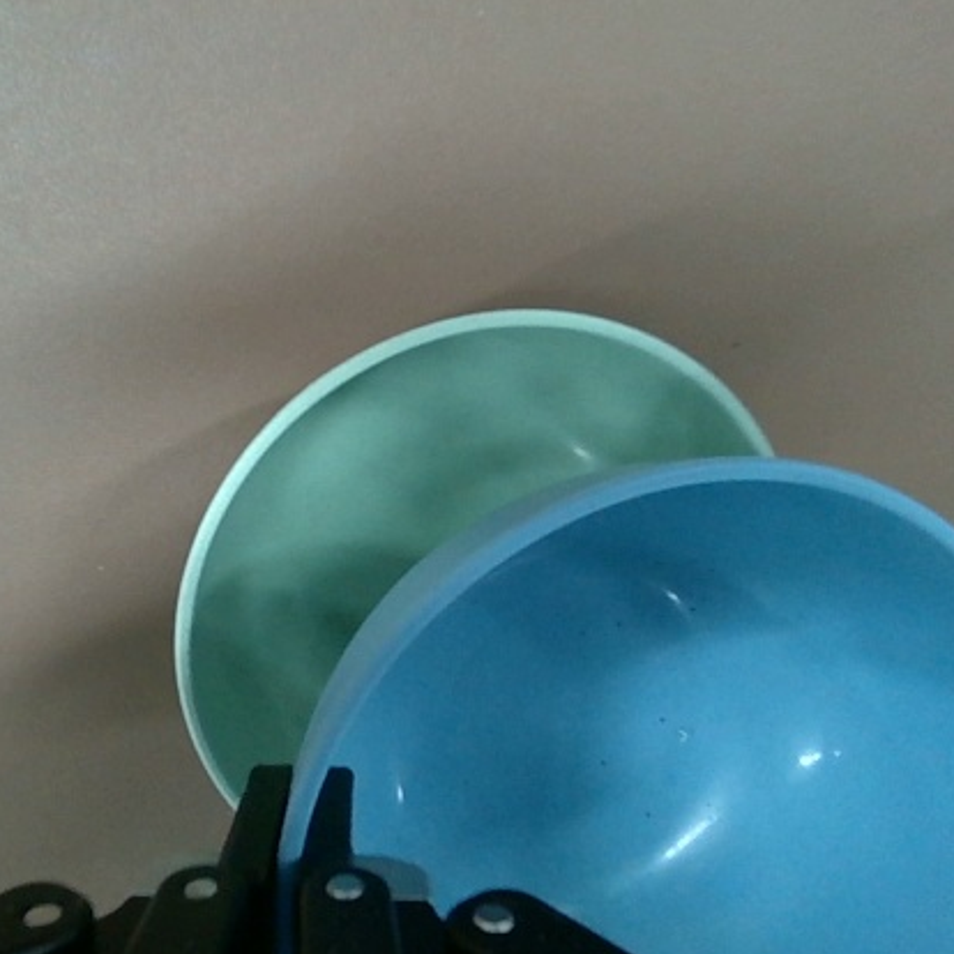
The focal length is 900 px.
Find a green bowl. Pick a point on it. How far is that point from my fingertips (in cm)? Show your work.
Where the fingertips would meet: at (296, 822), depth ≈ 16.4 cm
Green bowl: at (404, 487), depth ≈ 21.5 cm
Forward = object depth - fingertip depth = 21.5 - 16.4 = 5.1 cm
Right of the fingertips ≈ 2.3 cm
Down from the fingertips ≈ -6.2 cm
Total distance = sqrt(forward^2 + right^2 + down^2) = sqrt(5.1^2 + 2.3^2 + (-6.2)^2) = 8.4 cm
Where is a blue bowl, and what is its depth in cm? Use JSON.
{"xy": [715, 708], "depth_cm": 18.3}
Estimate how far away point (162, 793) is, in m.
0.242
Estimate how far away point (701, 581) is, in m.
0.174
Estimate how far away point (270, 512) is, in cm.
20.8
